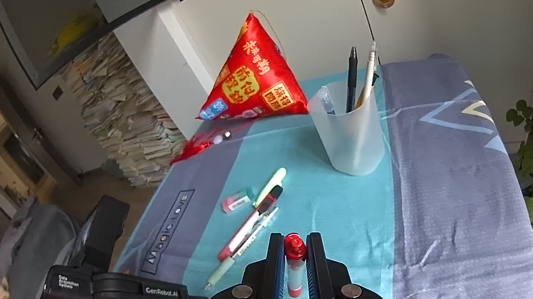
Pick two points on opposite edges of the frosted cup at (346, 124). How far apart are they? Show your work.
Actual size ≈ 11.7 cm
Edges: (337, 81), (358, 175)
Size in pixels = √((358 - 337)² + (175 - 81)²) = 96 px
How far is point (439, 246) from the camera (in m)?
0.213
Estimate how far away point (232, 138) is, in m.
0.497
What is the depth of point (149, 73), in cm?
78.4
